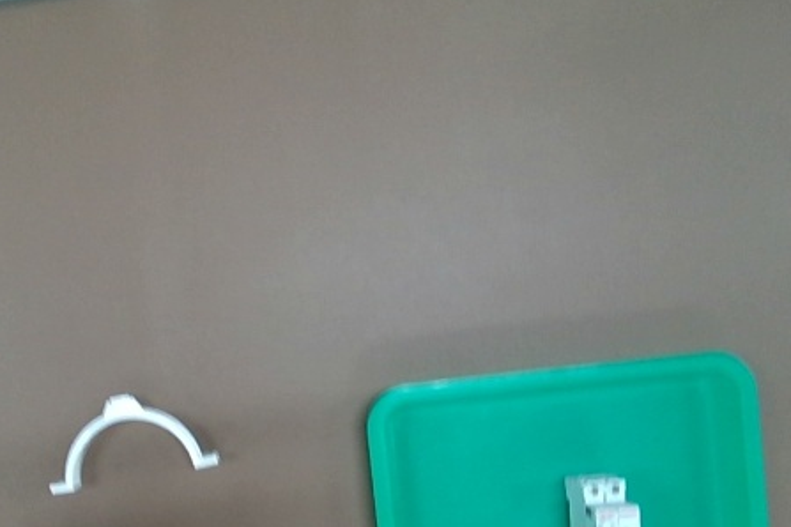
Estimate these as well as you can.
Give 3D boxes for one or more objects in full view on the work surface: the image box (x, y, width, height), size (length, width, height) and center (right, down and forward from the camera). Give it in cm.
white plastic arch: [50, 394, 169, 101], [15.1, 7.7, 2.1], [-23.7, 15.4, 57.2] cm

